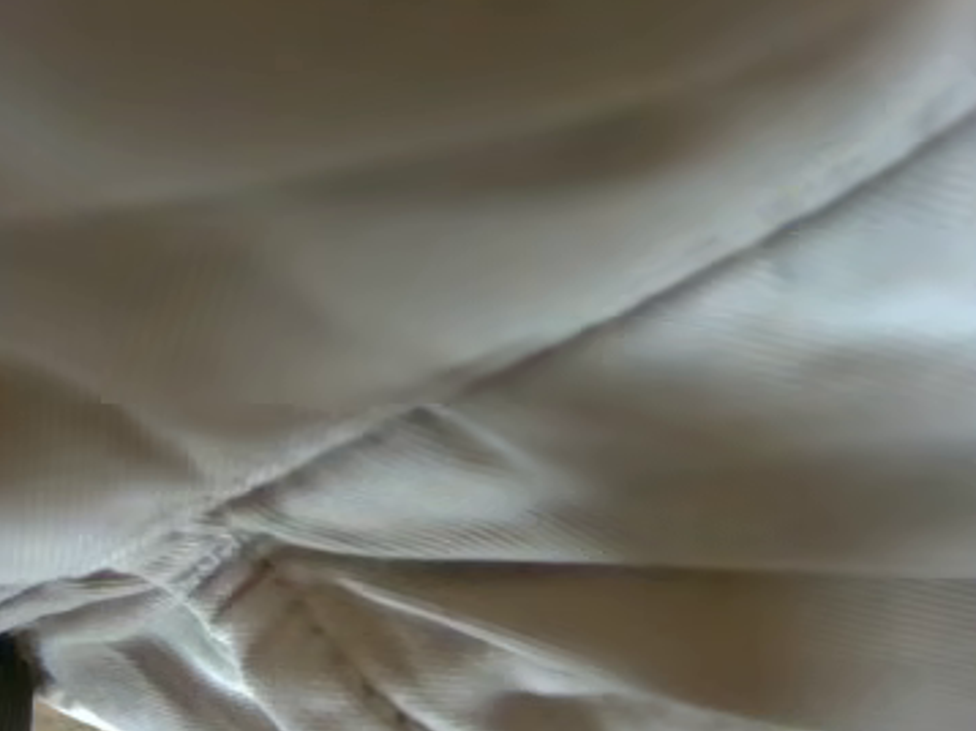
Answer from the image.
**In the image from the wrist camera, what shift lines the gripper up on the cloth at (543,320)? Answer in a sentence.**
Lining up the fingers on the cloth at (543,320) means moving them 8 mm to the right and 45 mm up.

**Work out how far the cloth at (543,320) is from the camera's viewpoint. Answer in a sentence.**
The picture puts the cloth at (543,320) at a depth of 70 mm.

